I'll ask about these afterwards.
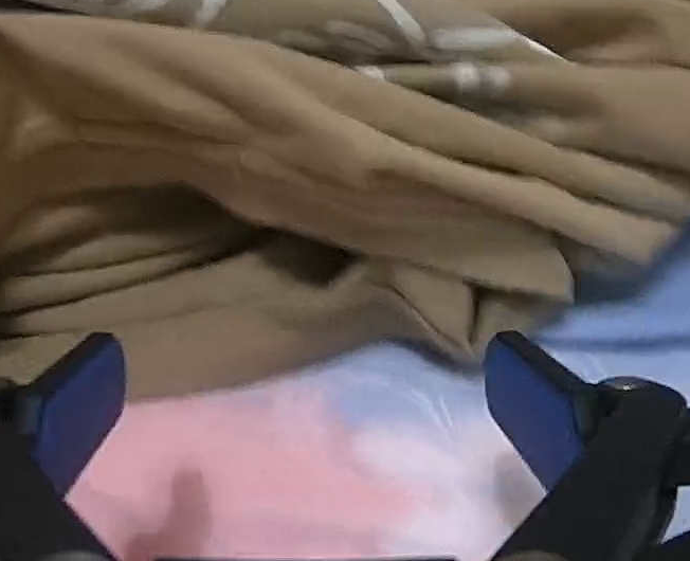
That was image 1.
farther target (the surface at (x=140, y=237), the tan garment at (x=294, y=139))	surface at (x=140, y=237)
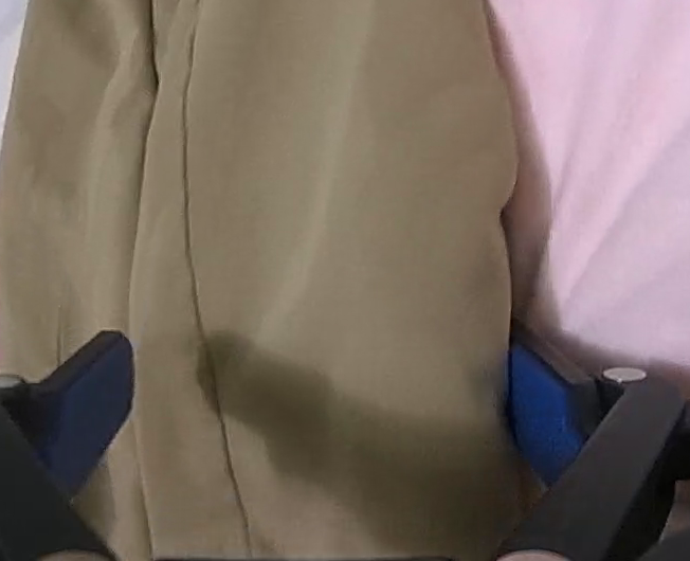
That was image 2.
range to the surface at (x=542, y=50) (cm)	17
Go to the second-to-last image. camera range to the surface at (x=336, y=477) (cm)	19
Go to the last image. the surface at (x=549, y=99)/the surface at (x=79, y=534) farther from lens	surface at (x=549, y=99)
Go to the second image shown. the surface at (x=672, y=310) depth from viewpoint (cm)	14
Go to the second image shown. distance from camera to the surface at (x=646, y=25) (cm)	15
